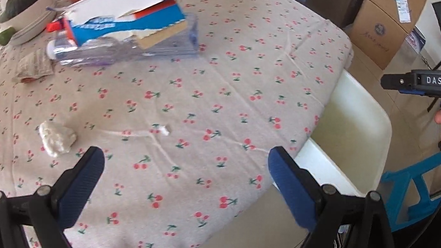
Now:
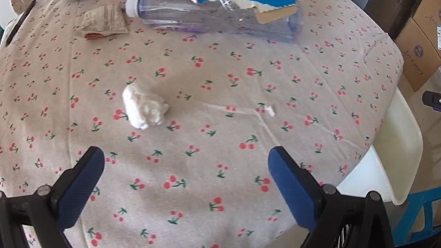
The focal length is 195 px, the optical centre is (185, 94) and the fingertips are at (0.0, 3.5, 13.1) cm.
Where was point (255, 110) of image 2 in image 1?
[149, 132]
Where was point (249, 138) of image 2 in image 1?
[142, 158]
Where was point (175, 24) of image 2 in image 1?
[83, 61]
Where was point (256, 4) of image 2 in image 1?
[135, 32]
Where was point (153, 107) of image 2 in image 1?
[56, 140]
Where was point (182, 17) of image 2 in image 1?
[89, 54]
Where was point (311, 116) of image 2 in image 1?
[212, 129]
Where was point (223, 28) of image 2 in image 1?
[127, 57]
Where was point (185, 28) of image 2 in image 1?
[93, 63]
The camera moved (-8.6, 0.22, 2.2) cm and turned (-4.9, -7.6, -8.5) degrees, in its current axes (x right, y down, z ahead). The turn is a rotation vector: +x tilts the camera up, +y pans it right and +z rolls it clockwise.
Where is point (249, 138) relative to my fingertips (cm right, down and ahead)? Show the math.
Match in image 1: (142, 158)
Lens distortion: too large to triangulate
Depth ≈ 17.2 cm
Right of the camera ≈ 5.9 cm
Down from the camera ≈ 4.1 cm
Offset = (right, down, depth) - fingertips = (5.9, 4.1, 17.2) - (0.0, 3.5, 13.1) = (5.9, 0.6, 4.1) cm
Would closing now pinch that exact spot? no
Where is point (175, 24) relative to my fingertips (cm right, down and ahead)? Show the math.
Match in image 1: (83, 61)
Lens distortion: too large to triangulate
Depth ≈ 23.6 cm
Right of the camera ≈ -1.3 cm
Down from the camera ≈ -8.8 cm
Offset = (right, down, depth) - fingertips = (-1.3, -8.8, 23.6) - (0.0, 3.5, 13.1) = (-1.3, -12.3, 10.5) cm
Would closing now pinch that exact spot? no
